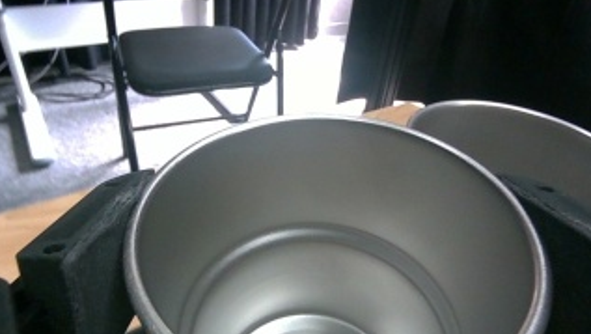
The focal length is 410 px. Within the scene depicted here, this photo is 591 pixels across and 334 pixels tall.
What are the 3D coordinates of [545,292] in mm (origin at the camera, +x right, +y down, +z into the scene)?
(42, 21, 69)

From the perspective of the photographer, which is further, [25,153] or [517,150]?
[25,153]

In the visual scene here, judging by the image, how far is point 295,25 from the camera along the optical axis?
2396mm

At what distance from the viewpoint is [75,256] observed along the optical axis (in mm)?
63

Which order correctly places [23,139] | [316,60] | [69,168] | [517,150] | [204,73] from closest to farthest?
[517,150] → [204,73] → [69,168] → [23,139] → [316,60]

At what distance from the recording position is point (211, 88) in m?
1.015

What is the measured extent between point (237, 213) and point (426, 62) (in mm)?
1585

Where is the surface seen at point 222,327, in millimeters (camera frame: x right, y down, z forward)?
(-20, 45, 111)

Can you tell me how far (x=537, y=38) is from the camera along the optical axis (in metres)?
1.206

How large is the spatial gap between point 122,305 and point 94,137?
158.7 cm

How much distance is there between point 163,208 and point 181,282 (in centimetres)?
2.0

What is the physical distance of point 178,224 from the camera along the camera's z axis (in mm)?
90

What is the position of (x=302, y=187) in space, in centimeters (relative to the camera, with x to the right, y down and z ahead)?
(0.2, 0.6, 11.6)

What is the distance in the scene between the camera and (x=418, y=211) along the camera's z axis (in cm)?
10.5

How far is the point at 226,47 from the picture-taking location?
1143mm

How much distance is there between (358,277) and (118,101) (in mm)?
973

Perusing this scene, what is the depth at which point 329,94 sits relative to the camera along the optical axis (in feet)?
6.585

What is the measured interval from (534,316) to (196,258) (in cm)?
7.1

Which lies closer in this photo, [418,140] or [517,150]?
[418,140]

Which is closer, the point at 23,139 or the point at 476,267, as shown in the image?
the point at 476,267

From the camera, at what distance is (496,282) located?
85 millimetres

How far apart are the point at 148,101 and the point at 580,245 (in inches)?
71.42

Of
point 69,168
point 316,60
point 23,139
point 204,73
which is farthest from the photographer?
point 316,60
